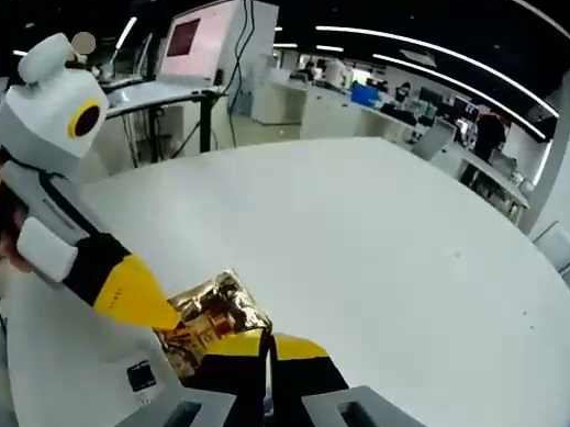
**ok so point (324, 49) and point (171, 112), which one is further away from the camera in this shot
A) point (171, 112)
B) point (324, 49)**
B

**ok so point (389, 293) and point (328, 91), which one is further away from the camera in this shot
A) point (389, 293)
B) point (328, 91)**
B

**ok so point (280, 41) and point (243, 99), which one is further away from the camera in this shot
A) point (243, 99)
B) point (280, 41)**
B

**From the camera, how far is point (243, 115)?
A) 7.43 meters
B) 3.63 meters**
B

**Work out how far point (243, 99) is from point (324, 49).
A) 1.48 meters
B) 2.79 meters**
B

